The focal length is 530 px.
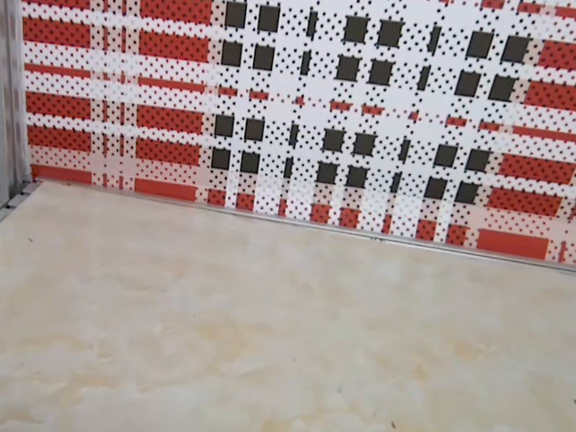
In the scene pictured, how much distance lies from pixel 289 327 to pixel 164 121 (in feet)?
0.851

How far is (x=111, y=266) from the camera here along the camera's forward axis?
426mm

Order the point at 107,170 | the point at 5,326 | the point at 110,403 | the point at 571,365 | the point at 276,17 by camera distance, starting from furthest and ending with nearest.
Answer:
the point at 107,170, the point at 276,17, the point at 571,365, the point at 5,326, the point at 110,403

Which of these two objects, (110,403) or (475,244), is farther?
(475,244)

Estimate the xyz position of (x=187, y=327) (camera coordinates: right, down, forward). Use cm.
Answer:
(-7.3, 7.4, 37.4)

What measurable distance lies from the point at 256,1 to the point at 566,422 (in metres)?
0.389

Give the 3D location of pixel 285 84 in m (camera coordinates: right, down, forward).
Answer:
(-0.007, -0.123, 0.530)

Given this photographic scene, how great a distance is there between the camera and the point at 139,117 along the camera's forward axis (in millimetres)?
540

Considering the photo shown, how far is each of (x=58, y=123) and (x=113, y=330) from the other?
0.918ft

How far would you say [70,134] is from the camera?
1.790 ft

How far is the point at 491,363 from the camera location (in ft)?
1.319

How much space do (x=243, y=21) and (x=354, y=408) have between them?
33.8cm

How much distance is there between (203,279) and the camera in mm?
431

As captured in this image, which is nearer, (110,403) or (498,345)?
(110,403)

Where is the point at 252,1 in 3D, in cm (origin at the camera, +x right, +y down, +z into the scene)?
(-3.6, -19.0, 49.5)

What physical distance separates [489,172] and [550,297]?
13.2 centimetres

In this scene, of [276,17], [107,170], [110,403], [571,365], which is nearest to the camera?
[110,403]

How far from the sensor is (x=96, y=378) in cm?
31.5

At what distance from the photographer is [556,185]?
0.575m

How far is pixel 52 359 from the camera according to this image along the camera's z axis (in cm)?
32.1

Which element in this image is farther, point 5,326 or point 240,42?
point 240,42

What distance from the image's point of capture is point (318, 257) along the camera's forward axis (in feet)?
1.600

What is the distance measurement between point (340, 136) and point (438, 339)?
220 mm
